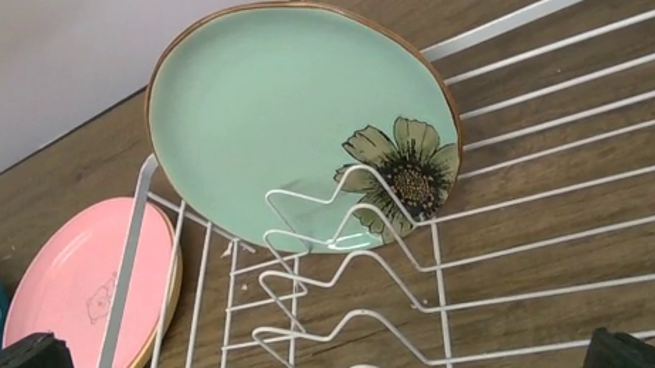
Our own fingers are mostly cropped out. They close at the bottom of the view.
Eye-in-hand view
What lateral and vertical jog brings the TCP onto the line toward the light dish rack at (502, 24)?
10.0 centimetres to the right, 1.2 centimetres up
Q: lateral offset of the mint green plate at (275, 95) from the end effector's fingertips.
3.1 centimetres to the left
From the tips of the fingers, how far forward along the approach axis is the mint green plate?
about 25.3 centimetres
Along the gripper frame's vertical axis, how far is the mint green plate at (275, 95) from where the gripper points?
3.2 centimetres down
